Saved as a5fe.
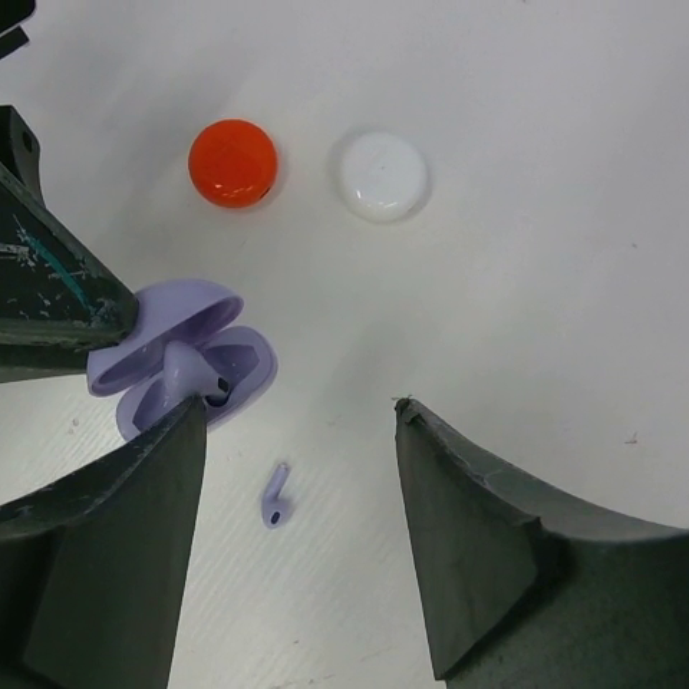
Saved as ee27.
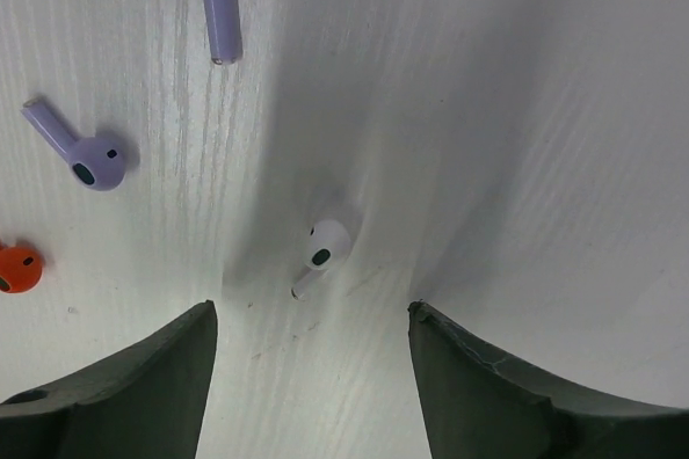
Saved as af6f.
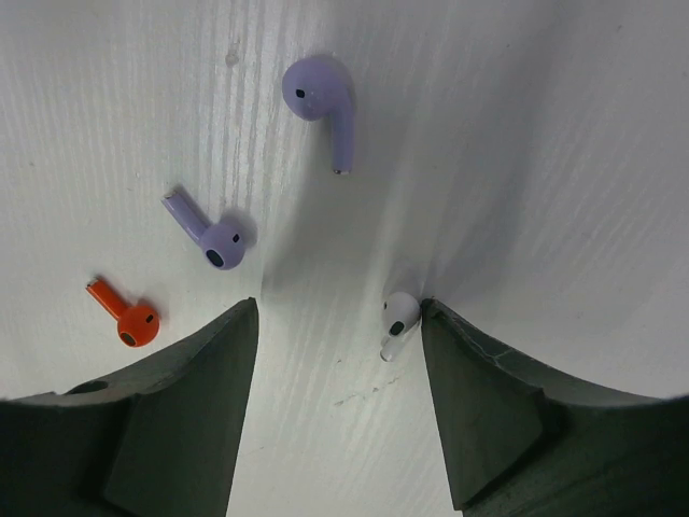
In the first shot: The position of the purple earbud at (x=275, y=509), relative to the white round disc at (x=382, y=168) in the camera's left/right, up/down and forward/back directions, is 0.056m left, 0.179m down and 0.008m back.
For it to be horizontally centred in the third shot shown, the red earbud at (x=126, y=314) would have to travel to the right.
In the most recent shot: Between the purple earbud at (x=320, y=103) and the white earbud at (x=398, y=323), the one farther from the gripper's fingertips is the purple earbud.
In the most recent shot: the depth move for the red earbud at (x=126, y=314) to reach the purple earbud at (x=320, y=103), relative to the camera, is closer
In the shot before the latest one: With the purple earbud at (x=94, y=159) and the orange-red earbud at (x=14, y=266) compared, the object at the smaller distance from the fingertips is the purple earbud.
